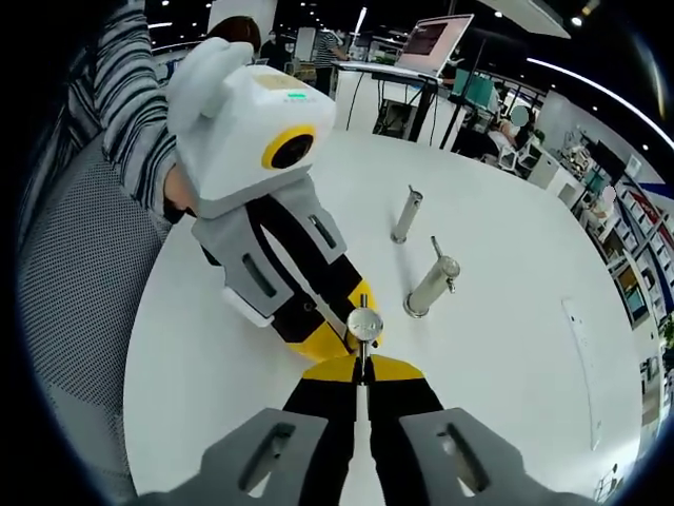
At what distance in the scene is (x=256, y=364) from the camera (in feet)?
0.470

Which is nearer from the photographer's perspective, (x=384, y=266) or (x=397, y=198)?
(x=384, y=266)

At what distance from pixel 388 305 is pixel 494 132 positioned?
2.493 m

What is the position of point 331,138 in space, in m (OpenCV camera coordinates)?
(-0.039, -0.241, 0.405)

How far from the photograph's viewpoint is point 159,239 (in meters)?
0.205

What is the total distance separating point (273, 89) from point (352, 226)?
196mm

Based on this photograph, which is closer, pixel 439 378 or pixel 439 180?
pixel 439 378

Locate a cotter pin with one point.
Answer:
(360, 353)

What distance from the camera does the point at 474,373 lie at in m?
0.161

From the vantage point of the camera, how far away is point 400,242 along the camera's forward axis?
0.811 ft

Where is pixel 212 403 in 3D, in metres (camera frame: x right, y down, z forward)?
(-0.103, 0.108, 0.114)

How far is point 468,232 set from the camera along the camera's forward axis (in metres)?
0.287

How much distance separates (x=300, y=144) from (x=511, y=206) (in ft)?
1.594

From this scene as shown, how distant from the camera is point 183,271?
0.176 meters

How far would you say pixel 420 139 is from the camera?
1770mm

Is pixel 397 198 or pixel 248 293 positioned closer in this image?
pixel 248 293

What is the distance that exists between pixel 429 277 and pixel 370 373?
91mm

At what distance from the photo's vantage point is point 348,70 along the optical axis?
14.15 inches
